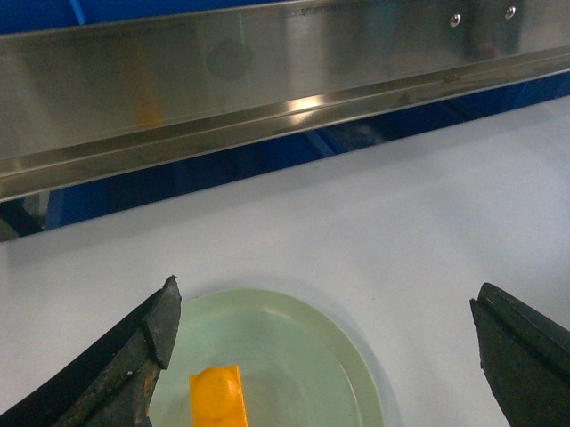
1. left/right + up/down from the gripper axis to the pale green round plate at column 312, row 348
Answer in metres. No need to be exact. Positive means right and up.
[0.01, -0.15]
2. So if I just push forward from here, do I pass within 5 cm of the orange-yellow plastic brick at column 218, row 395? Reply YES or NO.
NO.
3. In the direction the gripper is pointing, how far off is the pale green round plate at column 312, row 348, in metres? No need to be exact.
0.11
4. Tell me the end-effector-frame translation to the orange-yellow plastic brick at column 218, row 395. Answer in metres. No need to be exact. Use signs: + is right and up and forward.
[-0.05, -0.11, 0.04]
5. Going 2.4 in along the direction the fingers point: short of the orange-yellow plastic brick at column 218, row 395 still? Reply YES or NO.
NO.
